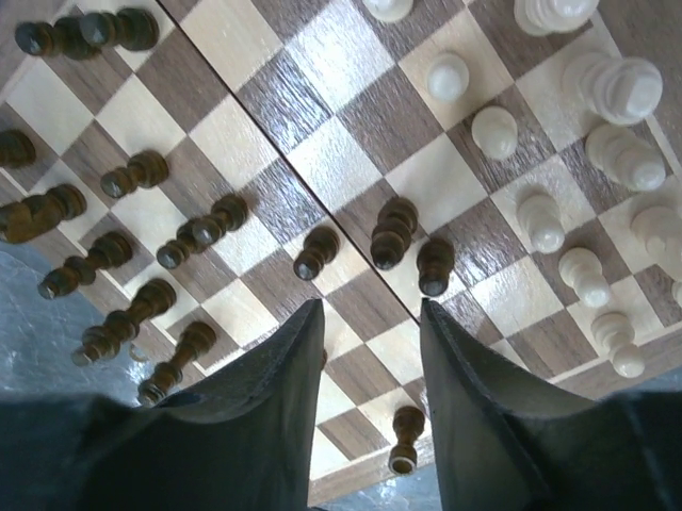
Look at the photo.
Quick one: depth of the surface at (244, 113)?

Roughly 0.187 metres.

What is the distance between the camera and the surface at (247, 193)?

Roughly 0.202 metres.

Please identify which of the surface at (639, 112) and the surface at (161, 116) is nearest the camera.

The surface at (639, 112).

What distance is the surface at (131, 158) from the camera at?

Roughly 0.200 metres.

